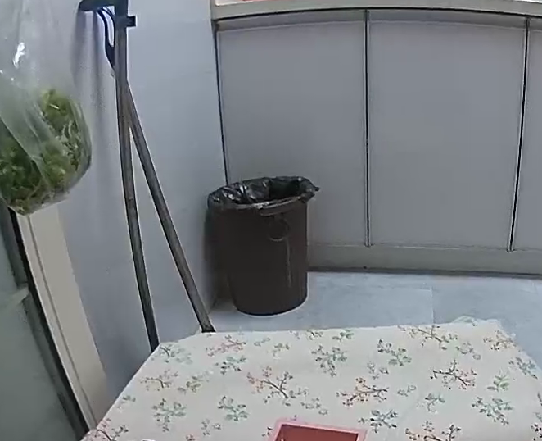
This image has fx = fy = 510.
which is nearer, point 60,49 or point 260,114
point 60,49

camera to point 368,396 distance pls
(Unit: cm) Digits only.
55.4

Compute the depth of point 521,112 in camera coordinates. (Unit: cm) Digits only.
116.7

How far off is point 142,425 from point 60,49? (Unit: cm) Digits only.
42.0

